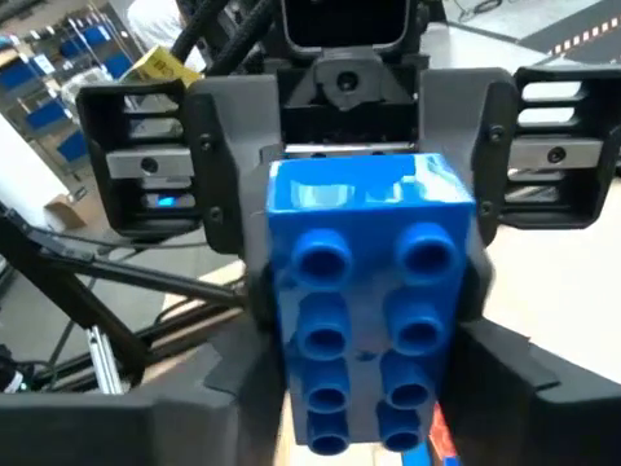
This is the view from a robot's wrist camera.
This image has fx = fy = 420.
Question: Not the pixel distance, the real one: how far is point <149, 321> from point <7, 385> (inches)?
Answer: Close to 9.7 in.

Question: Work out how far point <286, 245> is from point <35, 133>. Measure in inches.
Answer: ~195.0 in

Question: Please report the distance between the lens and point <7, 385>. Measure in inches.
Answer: The depth is 26.8 in.

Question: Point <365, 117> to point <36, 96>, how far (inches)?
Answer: Approximately 195.6 in.

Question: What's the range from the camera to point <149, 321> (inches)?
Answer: The camera is 27.5 in from point <149, 321>.

